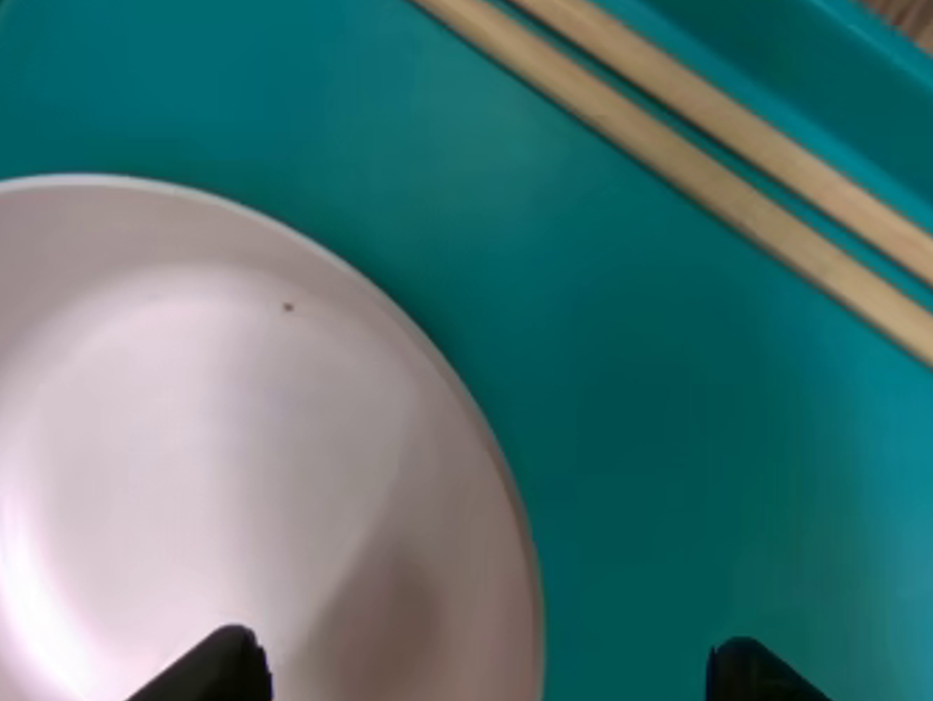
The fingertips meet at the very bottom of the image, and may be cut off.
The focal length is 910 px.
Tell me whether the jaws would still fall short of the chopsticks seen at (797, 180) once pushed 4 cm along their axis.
yes
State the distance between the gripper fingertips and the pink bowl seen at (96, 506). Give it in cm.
10.5 cm
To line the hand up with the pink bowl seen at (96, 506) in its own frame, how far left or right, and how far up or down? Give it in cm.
7.3 cm left, then 2.9 cm down
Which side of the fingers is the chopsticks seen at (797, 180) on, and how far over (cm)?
5.1 cm right
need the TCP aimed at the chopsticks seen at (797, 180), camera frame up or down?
up
